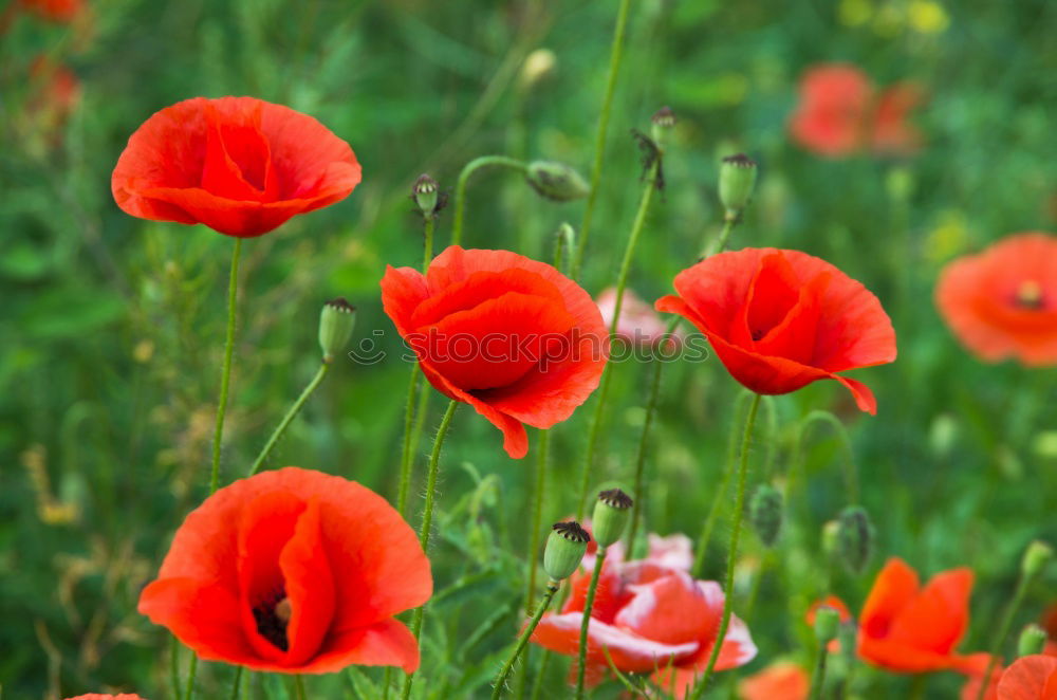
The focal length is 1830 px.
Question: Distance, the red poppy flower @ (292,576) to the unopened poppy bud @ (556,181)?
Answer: around 18.2cm

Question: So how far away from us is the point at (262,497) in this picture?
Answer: around 40.8cm

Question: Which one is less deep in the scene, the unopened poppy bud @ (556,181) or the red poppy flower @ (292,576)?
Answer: the red poppy flower

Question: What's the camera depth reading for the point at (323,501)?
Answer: around 41.4cm

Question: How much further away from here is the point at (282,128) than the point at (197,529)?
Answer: around 6.2cm

